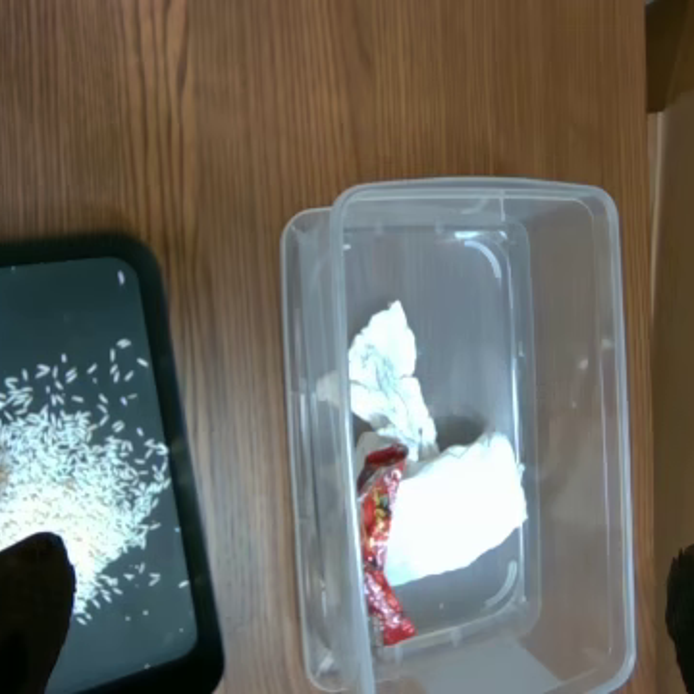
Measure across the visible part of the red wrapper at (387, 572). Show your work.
Physical span: about 12.7 cm
Opposite edges: (381, 450), (391, 645)
Span in pixels = sqrt((391 - 381)^2 + (645 - 450)^2) = 195 px
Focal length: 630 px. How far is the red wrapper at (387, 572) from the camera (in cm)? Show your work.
Distance = focal length * physical span / span in pixels = 630 * 12.7 / 195 = 41.0 cm
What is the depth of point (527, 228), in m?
0.462
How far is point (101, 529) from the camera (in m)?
0.365
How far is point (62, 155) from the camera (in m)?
0.353
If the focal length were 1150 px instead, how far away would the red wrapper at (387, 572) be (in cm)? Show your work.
Distance = focal length * physical span / span in pixels = 1150 * 12.7 / 195 = 74.9 cm
